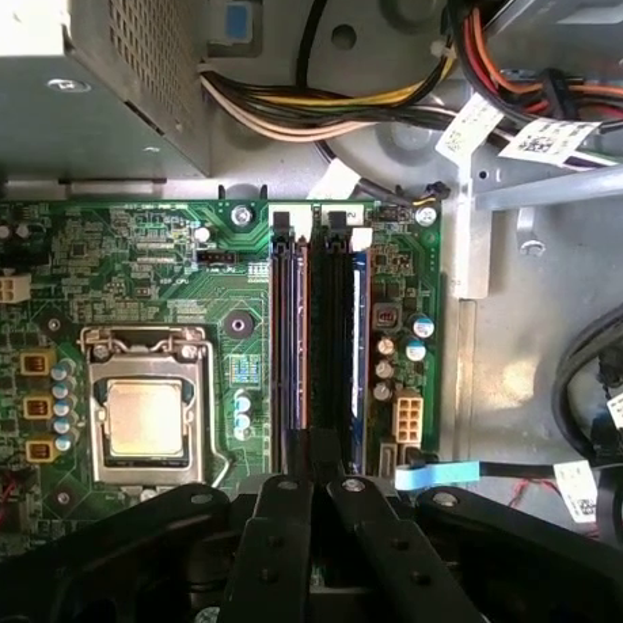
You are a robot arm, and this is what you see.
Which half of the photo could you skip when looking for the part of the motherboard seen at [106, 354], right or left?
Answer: right
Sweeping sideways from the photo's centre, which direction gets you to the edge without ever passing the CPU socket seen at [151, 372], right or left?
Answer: right
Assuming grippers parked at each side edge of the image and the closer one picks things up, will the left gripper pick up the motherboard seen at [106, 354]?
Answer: yes
